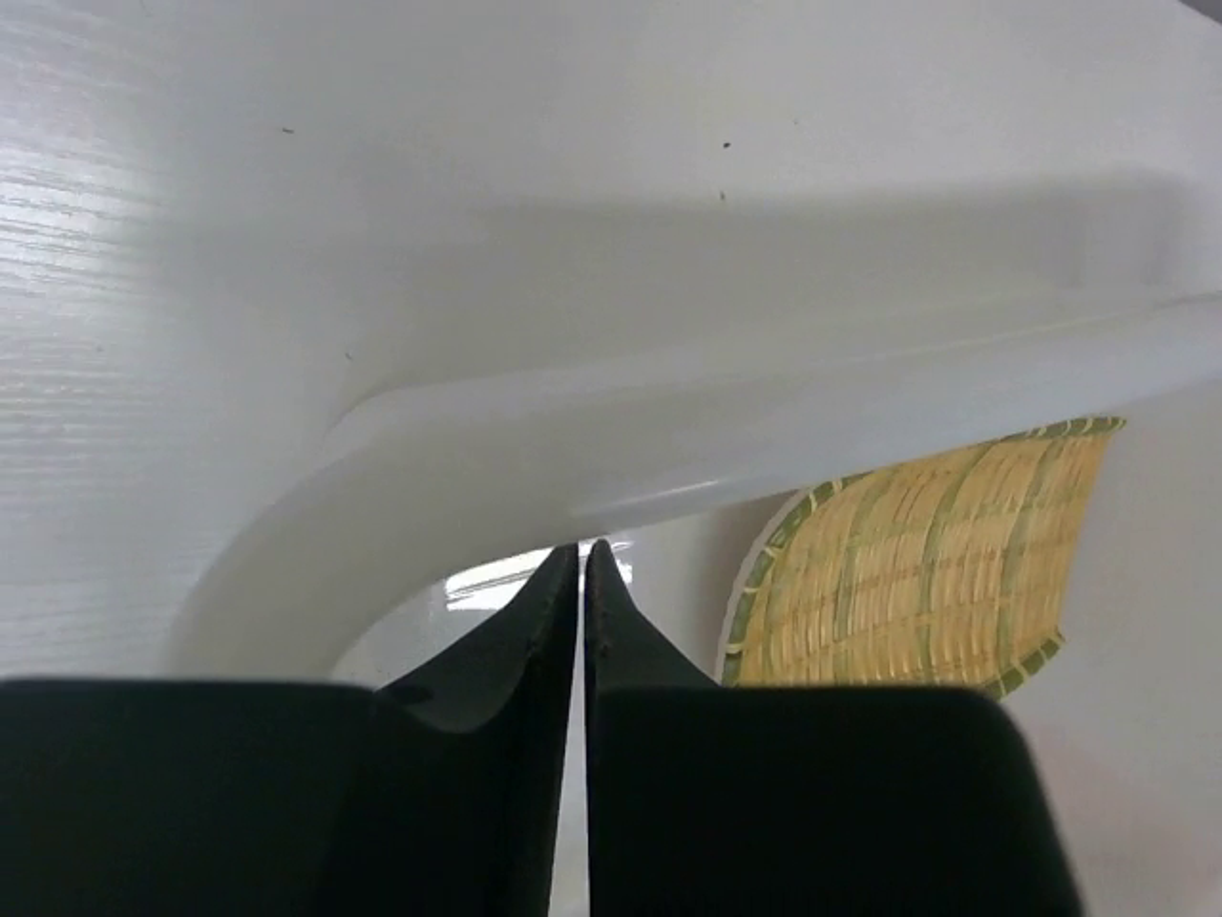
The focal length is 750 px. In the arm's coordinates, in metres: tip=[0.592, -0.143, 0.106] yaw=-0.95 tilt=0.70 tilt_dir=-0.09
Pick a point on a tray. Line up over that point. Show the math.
Tray: at (936, 554)
Going straight down, the gripper lands at: (559, 529)
Offset right in the image ≈ 0.198 m
Offset up in the image ≈ -0.081 m
Image right, in the arm's axes = (cos(yaw), sin(yaw)) = (cos(-0.95), sin(-0.95)) = (0.582, -0.813)
Image up, in the arm's axes = (-sin(yaw), cos(yaw)) = (0.813, 0.582)
Move = offset right × image right + offset up × image up = 0.198 × (0.582, -0.813) + (-0.081) × (0.813, 0.582) = (0.049, -0.208) m
New position = tip + move = (0.592, -0.143) + (0.049, -0.208) = (0.641, -0.351) m
Distance to move = √(0.049² + (-0.208)²) = 0.214 m
Already lined up (within 0.02 m)? 0.214 ≥ 0.02, so no
